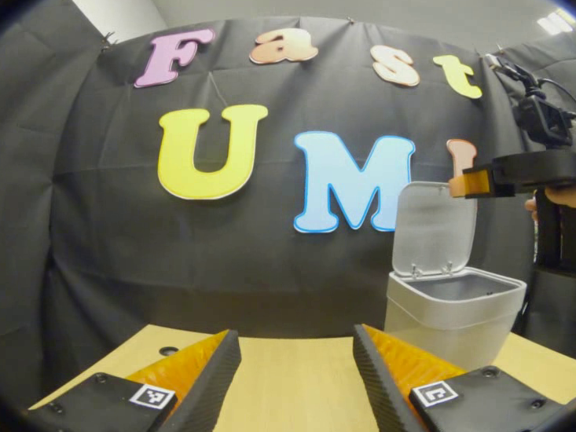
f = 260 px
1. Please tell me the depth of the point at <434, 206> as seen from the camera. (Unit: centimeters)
I'd say 46.5 cm.
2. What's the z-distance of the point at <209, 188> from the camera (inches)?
27.5 in from the camera.
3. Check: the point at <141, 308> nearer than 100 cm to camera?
yes
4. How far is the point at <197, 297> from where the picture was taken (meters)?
0.695 m, roughly.
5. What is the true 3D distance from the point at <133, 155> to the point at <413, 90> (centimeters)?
It comes to 101.8 cm.
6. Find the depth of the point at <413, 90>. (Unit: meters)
0.745 m or so.
